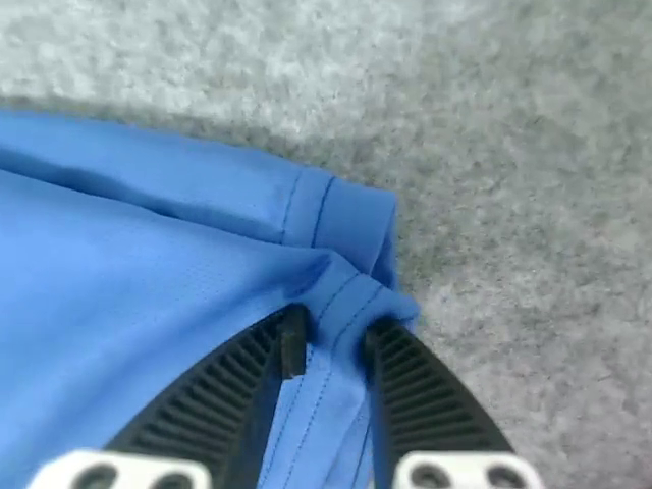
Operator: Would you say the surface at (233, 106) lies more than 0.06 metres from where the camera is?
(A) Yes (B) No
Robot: (A)
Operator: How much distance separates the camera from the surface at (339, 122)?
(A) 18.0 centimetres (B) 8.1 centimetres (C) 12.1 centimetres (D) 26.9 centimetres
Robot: (C)
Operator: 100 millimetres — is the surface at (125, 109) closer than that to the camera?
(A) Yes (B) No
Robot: (B)
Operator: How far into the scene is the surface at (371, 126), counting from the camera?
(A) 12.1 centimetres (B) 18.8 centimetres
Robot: (A)
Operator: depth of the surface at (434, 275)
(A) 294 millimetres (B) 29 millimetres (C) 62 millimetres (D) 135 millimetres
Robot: (D)
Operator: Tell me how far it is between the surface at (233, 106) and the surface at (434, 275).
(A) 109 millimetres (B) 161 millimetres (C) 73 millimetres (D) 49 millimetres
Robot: (C)
